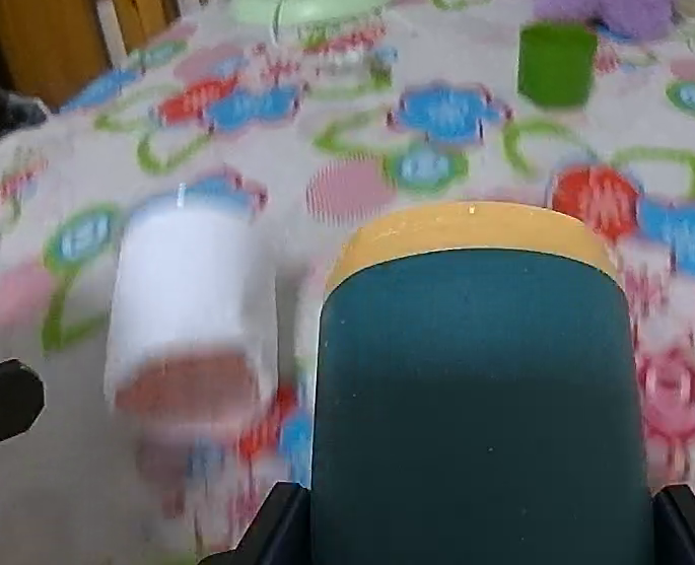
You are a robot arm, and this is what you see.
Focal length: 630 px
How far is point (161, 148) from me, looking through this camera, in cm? Looks like 40.1 centimetres.
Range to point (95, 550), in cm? Close to 21.0 centimetres.
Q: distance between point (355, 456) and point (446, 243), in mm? It comes to 41 millimetres.
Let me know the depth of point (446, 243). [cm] The camera is 11.3 centimetres from point (446, 243).
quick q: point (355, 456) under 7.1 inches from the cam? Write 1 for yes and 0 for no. 1
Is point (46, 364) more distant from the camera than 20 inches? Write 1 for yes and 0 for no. 0
